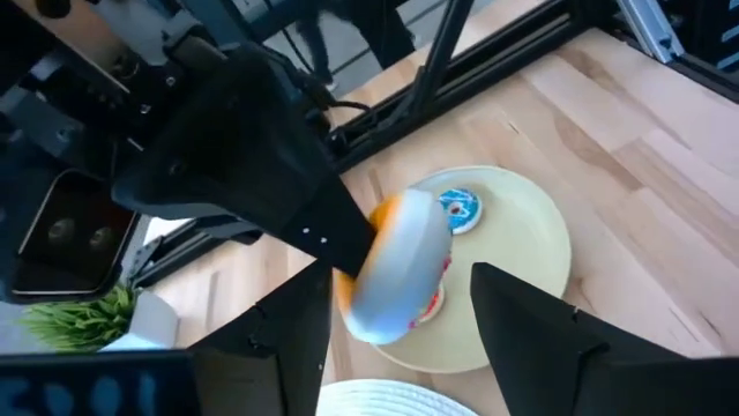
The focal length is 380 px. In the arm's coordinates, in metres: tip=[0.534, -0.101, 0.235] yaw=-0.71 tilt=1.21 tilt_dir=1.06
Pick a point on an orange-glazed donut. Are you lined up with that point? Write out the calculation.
Orange-glazed donut: at (381, 298)
Spot straight below the gripper: (415, 286)
Error right in the image ≈ -0.010 m
Error up in the image ≈ -0.002 m
Image right, in the arm's axes = (cos(yaw), sin(yaw)) = (cos(-0.71), sin(-0.71)) = (0.758, -0.652)
Image up, in the arm's axes = (-sin(yaw), cos(yaw)) = (0.652, 0.758)
Move = error right * image right + error up * image up = -0.010 * (0.758, -0.652) + (-0.002) * (0.652, 0.758) = (-0.009, 0.005) m
New position = tip + move = (0.534, -0.101) + (-0.009, 0.005) = (0.525, -0.096) m
Distance to move = sqrt((-0.009)^2 + 0.005^2) = 0.010 m
Lined up (within 0.02 m)? 0.010 < 0.02, so yes
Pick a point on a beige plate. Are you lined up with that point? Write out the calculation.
Beige plate: at (516, 240)
Spot straight below the gripper: (415, 286)
Error right in the image ≈ 0.029 m
Error up in the image ≈ 0.154 m
Image right, in the arm's axes = (cos(yaw), sin(yaw)) = (cos(-0.71), sin(-0.71)) = (0.758, -0.652)
Image up, in the arm's axes = (-sin(yaw), cos(yaw)) = (0.652, 0.758)
Move = error right * image right + error up * image up = 0.029 * (0.758, -0.652) + 0.154 * (0.652, 0.758) = (0.122, 0.098) m
New position = tip + move = (0.534, -0.101) + (0.122, 0.098) = (0.656, -0.003) m
Distance to move = sqrt(0.122^2 + 0.098^2) = 0.156 m
Lined up (within 0.02 m)? 0.156 >= 0.02, so no
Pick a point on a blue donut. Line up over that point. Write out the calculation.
Blue donut: at (460, 201)
Spot straight below the gripper: (415, 286)
Error right in the image ≈ -0.008 m (measured parallel to the ground, though from here the point appears right of the landing spot)
Error up in the image ≈ 0.206 m
Image right, in the arm's axes = (cos(yaw), sin(yaw)) = (cos(-0.71), sin(-0.71)) = (0.758, -0.652)
Image up, in the arm's axes = (-sin(yaw), cos(yaw)) = (0.652, 0.758)
Move = error right * image right + error up * image up = -0.008 * (0.758, -0.652) + 0.206 * (0.652, 0.758) = (0.128, 0.161) m
New position = tip + move = (0.534, -0.101) + (0.128, 0.161) = (0.662, 0.060) m
Distance to move = sqrt(0.128^2 + 0.161^2) = 0.206 m
Lined up before moving (within 0.02 m)? 0.206 >= 0.02, so no
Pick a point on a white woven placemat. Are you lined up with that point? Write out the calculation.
White woven placemat: at (367, 398)
Spot straight below the gripper: (415, 286)
Error right in the image ≈ -0.128 m
Error up in the image ≈ 0.054 m (measured parallel to the ground, though from here the point appears below the landing spot)
Image right, in the arm's axes = (cos(yaw), sin(yaw)) = (cos(-0.71), sin(-0.71)) = (0.758, -0.652)
Image up, in the arm's axes = (-sin(yaw), cos(yaw)) = (0.652, 0.758)
Move = error right * image right + error up * image up = -0.128 * (0.758, -0.652) + 0.054 * (0.652, 0.758) = (-0.062, 0.124) m
New position = tip + move = (0.534, -0.101) + (-0.062, 0.124) = (0.472, 0.023) m
Distance to move = sqrt((-0.062)^2 + 0.124^2) = 0.139 m
Lined up (within 0.02 m)? 0.139 >= 0.02, so no
